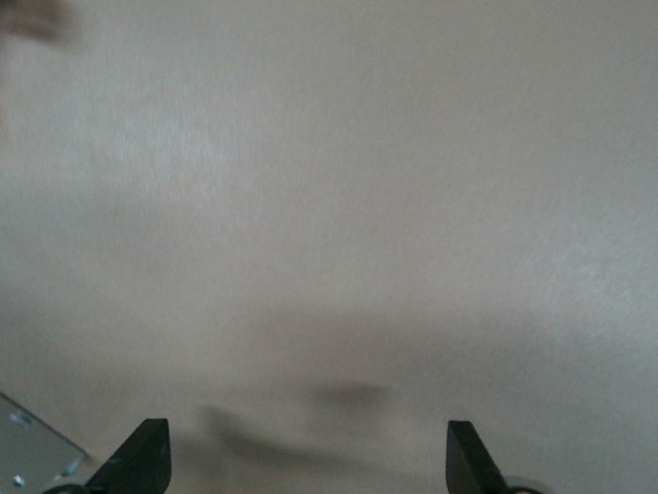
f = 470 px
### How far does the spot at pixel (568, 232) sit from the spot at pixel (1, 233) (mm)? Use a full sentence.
In the real scene, the spot at pixel (1, 233) and the spot at pixel (568, 232) are separated by 213 mm, point to point.

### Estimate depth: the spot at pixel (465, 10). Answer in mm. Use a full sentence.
The camera sees the spot at pixel (465, 10) at a depth of 177 mm.

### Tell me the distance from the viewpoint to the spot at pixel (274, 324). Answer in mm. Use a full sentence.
Relative to the camera, the spot at pixel (274, 324) sits at a depth of 176 mm.

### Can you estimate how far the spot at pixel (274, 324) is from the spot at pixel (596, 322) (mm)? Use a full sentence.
Measured in 3D, the distance from the spot at pixel (596, 322) to the spot at pixel (274, 324) is 123 mm.

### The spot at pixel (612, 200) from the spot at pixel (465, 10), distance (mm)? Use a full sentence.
The 3D distance between the spot at pixel (612, 200) and the spot at pixel (465, 10) comes to 90 mm.

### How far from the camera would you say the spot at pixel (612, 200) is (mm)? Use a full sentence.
From where the picture was taken, the spot at pixel (612, 200) is about 176 mm away.

